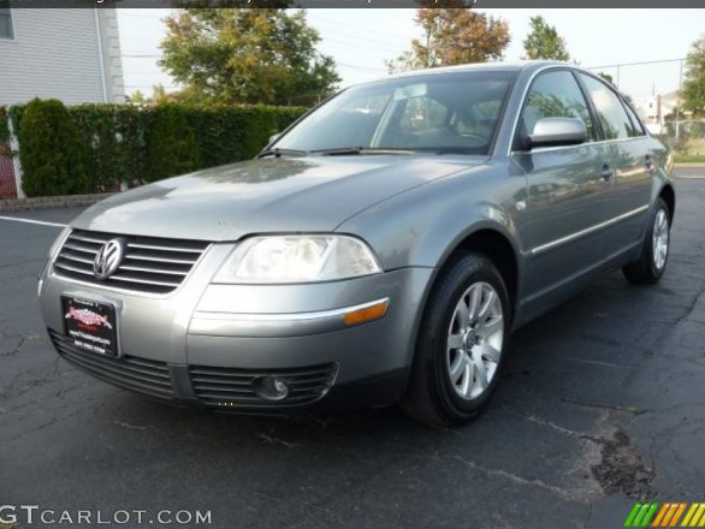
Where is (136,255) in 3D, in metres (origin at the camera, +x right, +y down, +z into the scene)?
(-0.81, -0.03, 2.38)

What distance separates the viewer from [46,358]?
12.0 ft

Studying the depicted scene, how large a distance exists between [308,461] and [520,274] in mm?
1324

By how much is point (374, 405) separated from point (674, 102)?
4471 cm

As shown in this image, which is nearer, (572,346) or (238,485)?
(238,485)

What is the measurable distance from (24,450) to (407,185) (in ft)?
6.21

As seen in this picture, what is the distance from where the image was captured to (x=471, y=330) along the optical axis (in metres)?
2.73

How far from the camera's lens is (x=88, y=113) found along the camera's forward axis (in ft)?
39.7

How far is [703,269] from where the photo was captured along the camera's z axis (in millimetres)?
5560

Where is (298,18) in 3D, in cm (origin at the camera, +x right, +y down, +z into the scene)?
(-253, -1163, 3007)

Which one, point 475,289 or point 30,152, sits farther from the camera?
point 30,152

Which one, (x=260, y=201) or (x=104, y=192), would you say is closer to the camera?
(x=260, y=201)

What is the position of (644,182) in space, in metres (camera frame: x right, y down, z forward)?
(2.09, -0.59, 4.49)

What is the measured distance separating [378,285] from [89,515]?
4.10ft

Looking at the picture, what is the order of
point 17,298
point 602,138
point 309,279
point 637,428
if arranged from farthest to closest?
point 17,298 → point 602,138 → point 637,428 → point 309,279

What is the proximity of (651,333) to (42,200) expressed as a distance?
10.6m

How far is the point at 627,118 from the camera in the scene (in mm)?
4679

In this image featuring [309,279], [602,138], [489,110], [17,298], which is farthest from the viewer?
[17,298]

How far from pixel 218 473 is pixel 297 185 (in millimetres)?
1176

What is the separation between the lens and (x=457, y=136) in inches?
127

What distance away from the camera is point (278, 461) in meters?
2.46

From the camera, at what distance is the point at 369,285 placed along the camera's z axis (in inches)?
86.8

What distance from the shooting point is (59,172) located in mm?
11594
